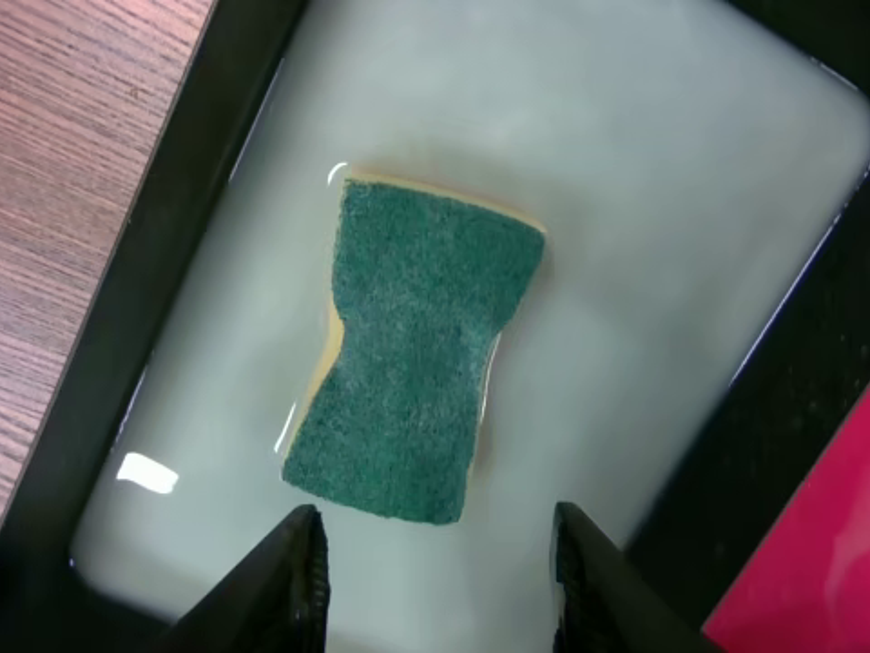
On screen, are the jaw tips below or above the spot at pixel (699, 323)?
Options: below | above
below
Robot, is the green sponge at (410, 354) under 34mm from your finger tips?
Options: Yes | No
No
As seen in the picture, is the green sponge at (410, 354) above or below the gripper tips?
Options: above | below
above
